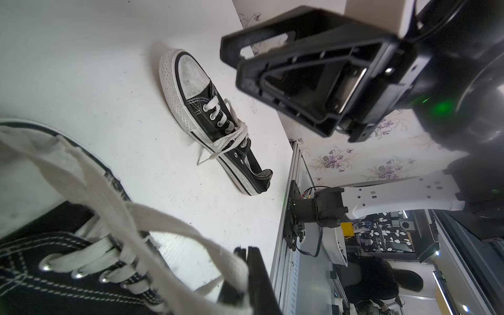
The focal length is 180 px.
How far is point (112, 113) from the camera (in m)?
0.169
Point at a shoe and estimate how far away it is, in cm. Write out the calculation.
Location: (210, 122)
Endpoints: (169, 50), (250, 195)
Size in the image = √((250 − 169)² + (195 − 50)²) = 166 px
Real size ≈ 23.6 cm
Depth = focal length × real size ÷ size in the image = 180 × 23.6 ÷ 166 = 25.6 cm
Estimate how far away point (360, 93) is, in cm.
11.6
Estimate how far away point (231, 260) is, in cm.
7.7
